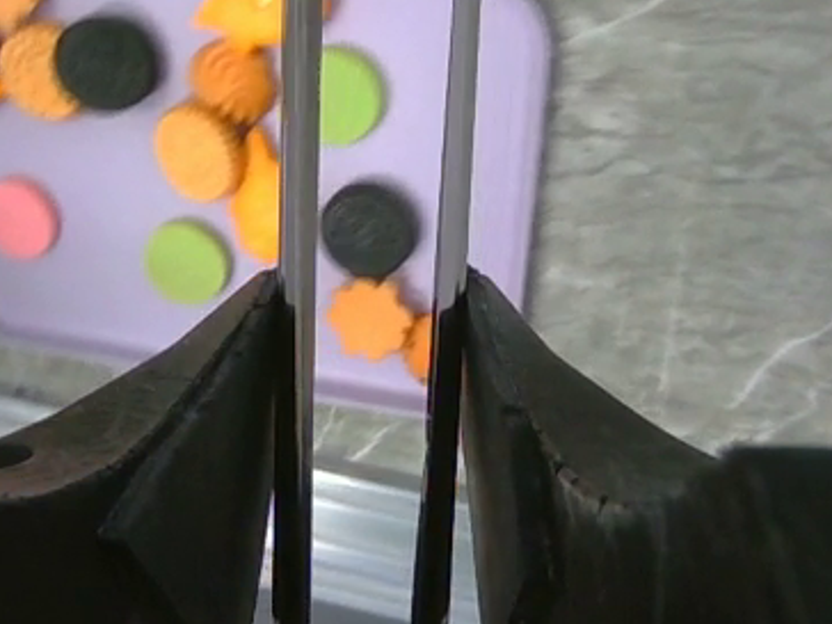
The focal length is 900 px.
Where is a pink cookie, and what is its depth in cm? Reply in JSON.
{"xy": [17, 220], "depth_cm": 46.6}
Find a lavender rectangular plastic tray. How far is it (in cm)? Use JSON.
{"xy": [83, 300], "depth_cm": 48.1}
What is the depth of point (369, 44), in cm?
40.0
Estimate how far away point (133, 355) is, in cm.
48.4
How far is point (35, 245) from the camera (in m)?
0.468
